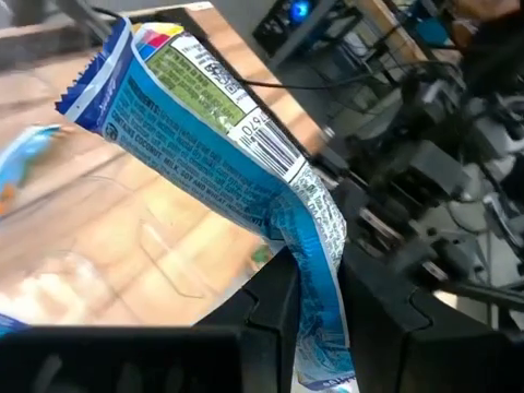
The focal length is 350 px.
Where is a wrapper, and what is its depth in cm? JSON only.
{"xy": [156, 96], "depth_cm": 8.2}
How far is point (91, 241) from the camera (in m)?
0.343
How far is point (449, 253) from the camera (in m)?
0.331
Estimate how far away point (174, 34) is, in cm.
8.4
